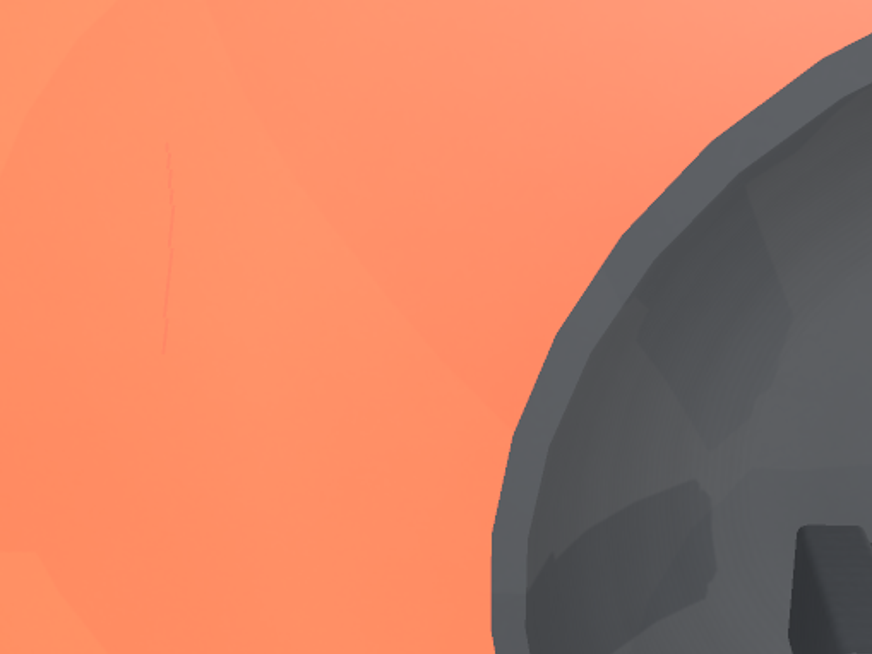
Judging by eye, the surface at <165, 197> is 11.2 centimeters from the camera.
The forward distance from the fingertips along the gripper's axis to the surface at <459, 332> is 1.8 centimeters.
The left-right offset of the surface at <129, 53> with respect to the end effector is 2.1 centimeters to the left.
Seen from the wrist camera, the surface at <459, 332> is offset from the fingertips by 1.0 centimeters to the right.
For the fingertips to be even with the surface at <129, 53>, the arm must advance 1.9 centimeters.
